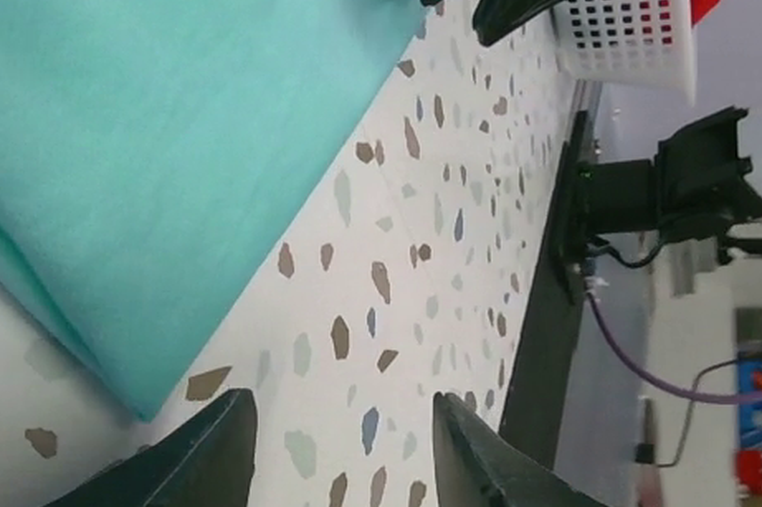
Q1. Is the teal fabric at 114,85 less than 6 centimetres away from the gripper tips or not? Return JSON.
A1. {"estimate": false}

